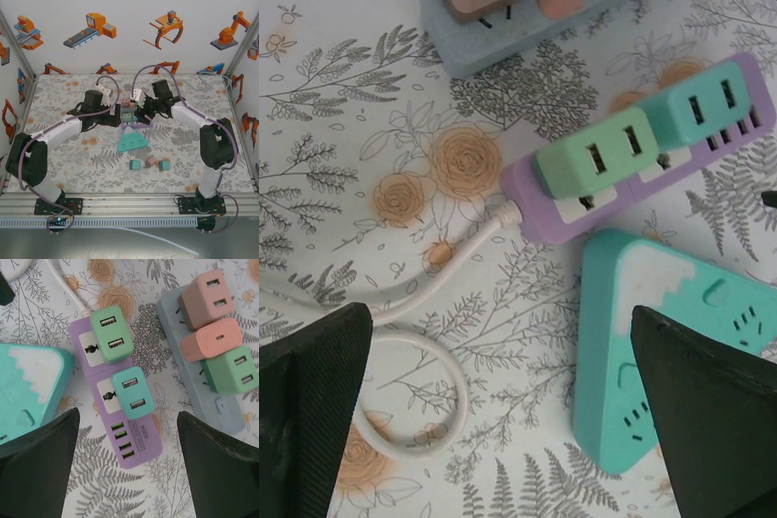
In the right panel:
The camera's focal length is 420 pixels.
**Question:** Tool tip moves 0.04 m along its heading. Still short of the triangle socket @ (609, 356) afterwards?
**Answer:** no

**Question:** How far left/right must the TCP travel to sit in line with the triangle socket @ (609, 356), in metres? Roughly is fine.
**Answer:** 0.06 m right

